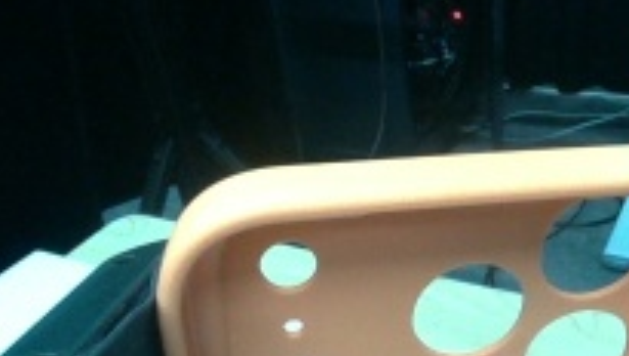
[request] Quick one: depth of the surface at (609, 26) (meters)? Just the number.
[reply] 2.00
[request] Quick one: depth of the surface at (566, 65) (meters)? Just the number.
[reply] 2.13
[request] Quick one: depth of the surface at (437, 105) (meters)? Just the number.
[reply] 1.82
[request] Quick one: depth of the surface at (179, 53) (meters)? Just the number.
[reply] 1.52
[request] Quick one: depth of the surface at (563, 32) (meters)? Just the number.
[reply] 2.09
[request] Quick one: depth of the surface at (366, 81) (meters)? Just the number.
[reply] 1.57
